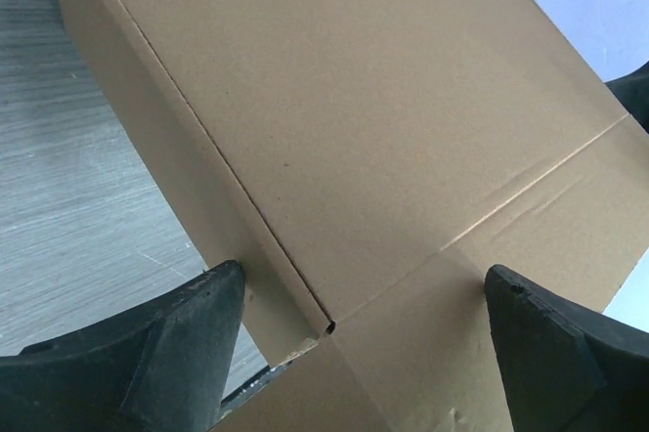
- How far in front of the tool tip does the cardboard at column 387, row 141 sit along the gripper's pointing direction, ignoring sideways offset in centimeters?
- 4.4 centimetres
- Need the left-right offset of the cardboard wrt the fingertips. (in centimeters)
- right 0.9 centimetres
